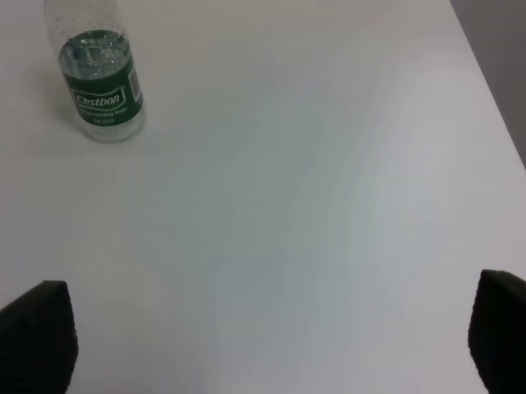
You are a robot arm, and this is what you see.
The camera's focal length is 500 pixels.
Please report the left/right offset of the bottle from the gripper.
[a] left 118mm
[b] right 118mm
-> a
Say whether I should move up or down, in my camera's view, to point at the bottle.
[a] up
[b] down
-> a
how much further does the gripper need to advance to be level with the bottle
[a] 454mm
[b] 289mm
[c] 117mm
[d] 184mm
-> b
